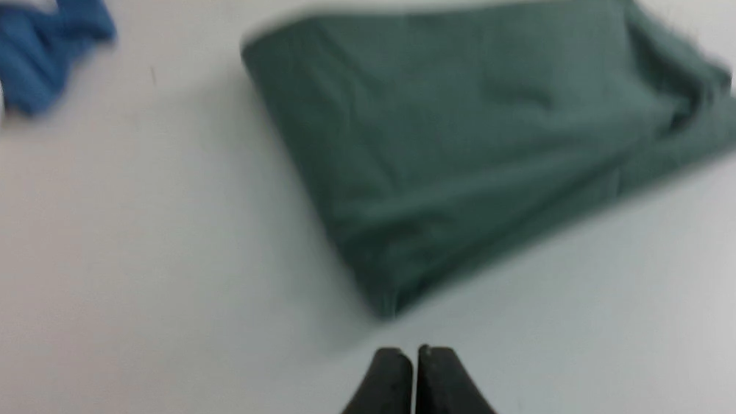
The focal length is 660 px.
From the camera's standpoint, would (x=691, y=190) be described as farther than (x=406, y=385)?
Yes

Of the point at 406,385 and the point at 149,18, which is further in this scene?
the point at 149,18

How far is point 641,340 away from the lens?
17.17 inches

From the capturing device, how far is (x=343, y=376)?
413 millimetres

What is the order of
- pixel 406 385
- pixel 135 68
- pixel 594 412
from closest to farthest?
pixel 406 385 → pixel 594 412 → pixel 135 68

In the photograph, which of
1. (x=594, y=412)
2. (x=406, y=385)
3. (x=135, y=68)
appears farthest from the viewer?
(x=135, y=68)

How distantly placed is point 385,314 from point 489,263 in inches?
3.31

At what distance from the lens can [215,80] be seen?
55.8 centimetres

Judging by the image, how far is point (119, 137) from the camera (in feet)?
1.692

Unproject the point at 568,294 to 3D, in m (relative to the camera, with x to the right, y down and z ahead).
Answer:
(0.140, 0.061, 0.457)

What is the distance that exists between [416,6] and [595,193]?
10.75 inches

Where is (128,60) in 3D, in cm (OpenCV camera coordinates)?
(-19.7, -12.1, 56.5)

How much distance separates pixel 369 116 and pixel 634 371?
0.241 m

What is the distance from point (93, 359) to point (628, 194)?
14.80 inches

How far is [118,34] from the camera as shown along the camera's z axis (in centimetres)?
58.4

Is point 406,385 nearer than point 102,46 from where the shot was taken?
Yes

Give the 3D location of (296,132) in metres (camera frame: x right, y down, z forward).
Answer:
(-0.047, -0.050, 0.450)

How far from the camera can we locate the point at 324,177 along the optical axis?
432mm

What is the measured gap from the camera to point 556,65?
0.501 metres

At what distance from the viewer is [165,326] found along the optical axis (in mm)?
428

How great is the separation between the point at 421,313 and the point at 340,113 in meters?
0.144

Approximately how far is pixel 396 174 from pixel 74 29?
0.931 feet

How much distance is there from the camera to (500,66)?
49.8 centimetres
